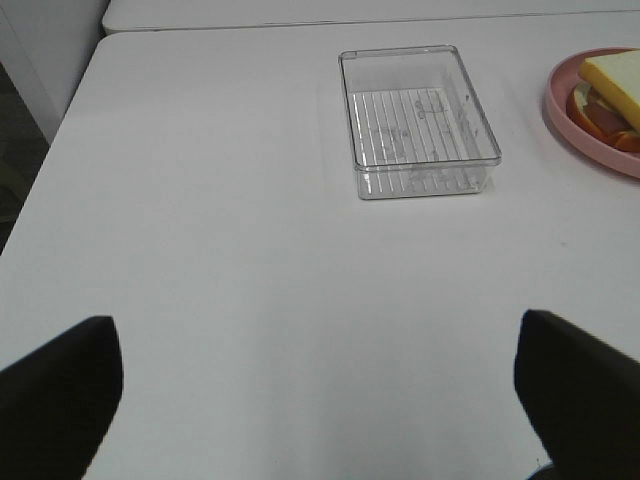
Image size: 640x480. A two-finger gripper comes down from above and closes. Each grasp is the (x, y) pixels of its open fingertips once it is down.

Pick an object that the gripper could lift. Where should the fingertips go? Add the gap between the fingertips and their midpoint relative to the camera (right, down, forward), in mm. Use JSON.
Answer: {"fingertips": [[336, 133], [360, 132]], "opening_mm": 25, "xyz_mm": [32, -90, 525]}

